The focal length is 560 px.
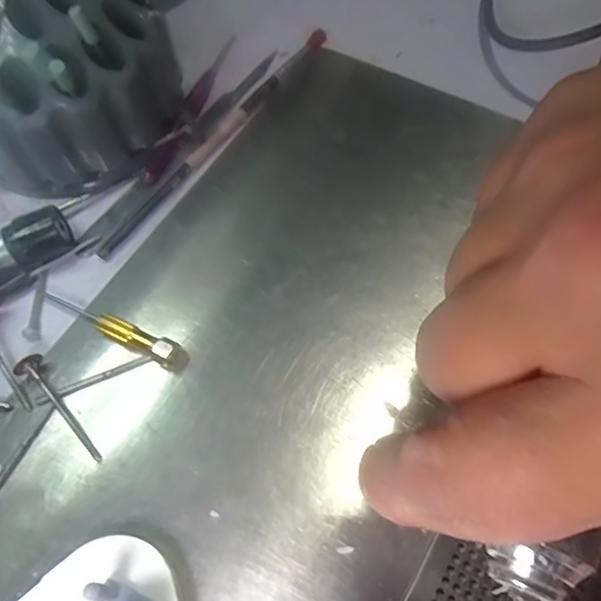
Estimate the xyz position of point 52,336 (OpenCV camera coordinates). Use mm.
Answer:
(-96, 14, 215)

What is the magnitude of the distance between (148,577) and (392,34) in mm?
265

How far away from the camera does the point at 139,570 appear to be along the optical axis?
0.16 meters

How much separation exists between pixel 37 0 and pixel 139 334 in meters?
0.12

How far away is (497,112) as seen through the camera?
255 millimetres

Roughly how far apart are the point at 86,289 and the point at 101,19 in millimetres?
103

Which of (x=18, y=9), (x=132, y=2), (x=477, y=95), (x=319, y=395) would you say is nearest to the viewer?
(x=18, y=9)

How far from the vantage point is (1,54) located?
0.20m

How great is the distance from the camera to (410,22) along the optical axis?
0.947ft

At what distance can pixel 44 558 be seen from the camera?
0.18 m

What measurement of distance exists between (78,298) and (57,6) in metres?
0.11

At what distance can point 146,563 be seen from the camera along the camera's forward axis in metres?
0.17

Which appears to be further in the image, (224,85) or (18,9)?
(224,85)

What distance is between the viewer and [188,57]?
28.1cm

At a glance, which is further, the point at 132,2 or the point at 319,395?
the point at 319,395

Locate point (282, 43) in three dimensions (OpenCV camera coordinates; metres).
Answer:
(-0.009, -0.132, 0.286)

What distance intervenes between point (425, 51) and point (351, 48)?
3.7 centimetres

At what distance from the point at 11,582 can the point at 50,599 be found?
2.0cm

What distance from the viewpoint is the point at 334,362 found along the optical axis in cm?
29.2

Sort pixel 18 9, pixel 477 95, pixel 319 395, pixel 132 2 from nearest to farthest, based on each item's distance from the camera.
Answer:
pixel 18 9
pixel 132 2
pixel 477 95
pixel 319 395

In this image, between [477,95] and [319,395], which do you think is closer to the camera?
[477,95]

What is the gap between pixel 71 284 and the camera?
0.738ft

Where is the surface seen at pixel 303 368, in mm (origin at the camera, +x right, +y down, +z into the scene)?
(1, 35, 291)
